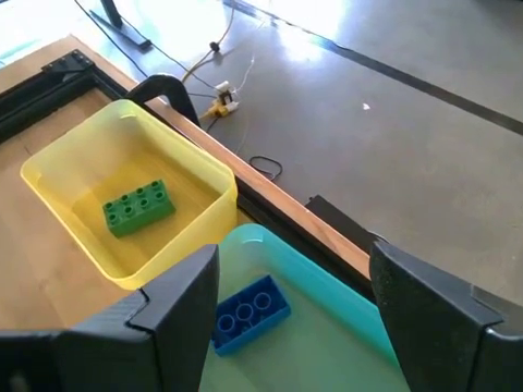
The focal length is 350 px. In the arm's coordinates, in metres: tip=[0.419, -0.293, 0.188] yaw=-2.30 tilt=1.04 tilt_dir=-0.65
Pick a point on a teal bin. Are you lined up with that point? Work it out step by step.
Teal bin: pixel (325, 352)
Spot straight below the gripper: (314, 384)
Offset right in the image ≈ 0.011 m
Offset up in the image ≈ 0.022 m
Image right, in the arm's axes = (cos(yaw), sin(yaw)) = (cos(-2.30), sin(-2.30)) = (-0.666, -0.746)
Image up, in the arm's axes = (-sin(yaw), cos(yaw)) = (0.746, -0.666)
Move = offset right × image right + offset up × image up = 0.011 × (-0.666, -0.746) + 0.022 × (0.746, -0.666) = (0.009, -0.023) m
Target = tip + move = (0.419, -0.293) + (0.009, -0.023) = (0.428, -0.316) m
Distance to move = √(0.009² + (-0.023)²) = 0.025 m
Lined up (within 0.02 m)? 0.025 ≥ 0.02, so no
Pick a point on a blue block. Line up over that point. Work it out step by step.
Blue block: pixel (254, 309)
Spot straight below the gripper: (314, 384)
Offset right in the image ≈ -0.041 m
Offset up in the image ≈ 0.049 m
Image right, in the arm's axes = (cos(yaw), sin(yaw)) = (cos(-2.30), sin(-2.30)) = (-0.666, -0.746)
Image up, in the arm's axes = (-sin(yaw), cos(yaw)) = (0.746, -0.666)
Move = offset right × image right + offset up × image up = -0.041 × (-0.666, -0.746) + 0.049 × (0.746, -0.666) = (0.064, -0.002) m
Target = tip + move = (0.419, -0.293) + (0.064, -0.002) = (0.483, -0.295) m
Distance to move = √(0.064² + (-0.002)²) = 0.064 m
Already lined up (within 0.02 m)? 0.064 ≥ 0.02, so no
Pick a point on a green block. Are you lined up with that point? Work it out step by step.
Green block: pixel (143, 206)
Spot straight below the gripper: (314, 384)
Offset right in the image ≈ -0.151 m
Offset up in the image ≈ 0.153 m
Image right, in the arm's axes = (cos(yaw), sin(yaw)) = (cos(-2.30), sin(-2.30)) = (-0.666, -0.746)
Image up, in the arm's axes = (-sin(yaw), cos(yaw)) = (0.746, -0.666)
Move = offset right × image right + offset up × image up = -0.151 × (-0.666, -0.746) + 0.153 × (0.746, -0.666) = (0.215, 0.011) m
Target = tip + move = (0.419, -0.293) + (0.215, 0.011) = (0.634, -0.282) m
Distance to move = √(0.215² + 0.011²) = 0.215 m
Lined up (within 0.02 m)? 0.215 ≥ 0.02, so no
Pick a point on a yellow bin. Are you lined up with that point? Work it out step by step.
Yellow bin: pixel (121, 151)
Spot straight below the gripper: (314, 384)
Offset right in the image ≈ -0.200 m
Offset up in the image ≈ 0.239 m
Image right, in the arm's axes = (cos(yaw), sin(yaw)) = (cos(-2.30), sin(-2.30)) = (-0.666, -0.746)
Image up, in the arm's axes = (-sin(yaw), cos(yaw)) = (0.746, -0.666)
Move = offset right × image right + offset up × image up = -0.200 × (-0.666, -0.746) + 0.239 × (0.746, -0.666) = (0.311, -0.010) m
Target = tip + move = (0.419, -0.293) + (0.311, -0.010) = (0.730, -0.303) m
Distance to move = √(0.311² + (-0.010)²) = 0.311 m
Lined up (within 0.02 m)? 0.311 ≥ 0.02, so no
